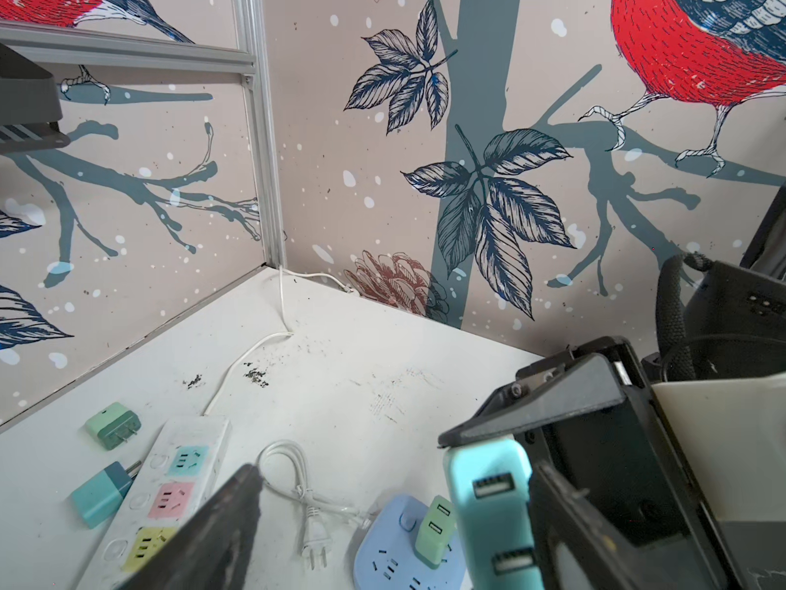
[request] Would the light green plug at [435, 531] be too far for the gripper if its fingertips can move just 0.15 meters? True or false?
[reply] true
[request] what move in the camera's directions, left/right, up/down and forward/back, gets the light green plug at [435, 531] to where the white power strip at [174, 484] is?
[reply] left 0.283 meters; up 0.014 meters; forward 0.050 meters
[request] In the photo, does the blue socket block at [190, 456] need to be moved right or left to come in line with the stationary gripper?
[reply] right
